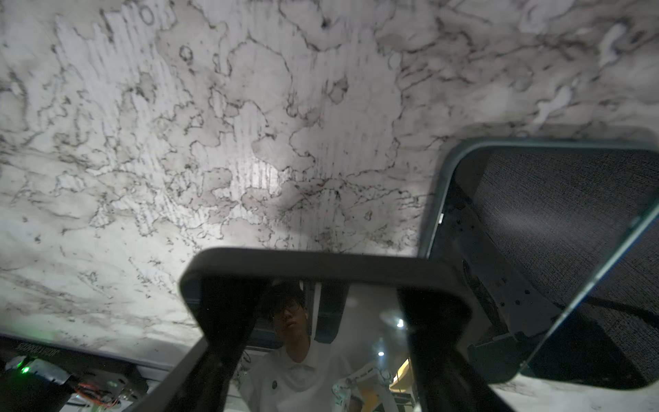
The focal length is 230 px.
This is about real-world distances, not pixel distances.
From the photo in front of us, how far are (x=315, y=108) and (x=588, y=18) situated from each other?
0.084 metres

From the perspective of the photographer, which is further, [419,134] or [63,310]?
[63,310]

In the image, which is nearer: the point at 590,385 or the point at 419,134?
the point at 419,134

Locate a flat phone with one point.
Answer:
(321,265)

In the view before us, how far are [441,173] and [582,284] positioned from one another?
0.273 feet

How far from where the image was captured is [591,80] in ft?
0.242

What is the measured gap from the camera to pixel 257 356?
0.072 metres

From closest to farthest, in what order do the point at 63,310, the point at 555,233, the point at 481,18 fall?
1. the point at 481,18
2. the point at 555,233
3. the point at 63,310

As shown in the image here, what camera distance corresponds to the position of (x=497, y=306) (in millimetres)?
117

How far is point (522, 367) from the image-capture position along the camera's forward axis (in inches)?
5.50

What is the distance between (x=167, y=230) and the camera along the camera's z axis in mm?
131

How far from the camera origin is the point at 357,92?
0.084 m

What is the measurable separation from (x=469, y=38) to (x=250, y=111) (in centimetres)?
7.9

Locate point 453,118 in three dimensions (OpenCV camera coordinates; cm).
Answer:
(4.9, -2.7, 8.4)

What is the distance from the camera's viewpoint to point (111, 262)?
154 millimetres

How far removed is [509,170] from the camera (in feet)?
0.271

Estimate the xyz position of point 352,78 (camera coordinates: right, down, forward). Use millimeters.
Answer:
(12, -40, 82)

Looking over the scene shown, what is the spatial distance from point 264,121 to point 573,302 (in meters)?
0.162
